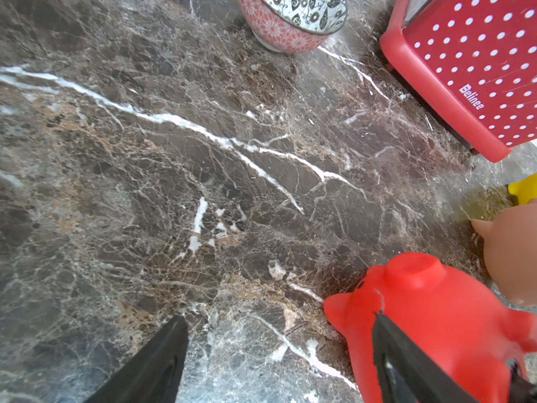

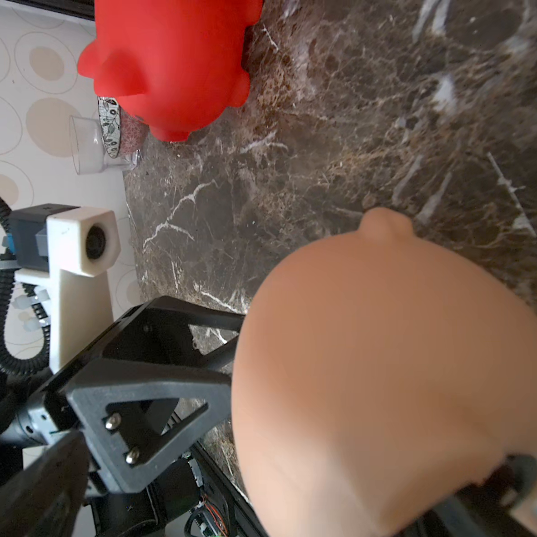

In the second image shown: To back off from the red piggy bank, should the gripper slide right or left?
Right
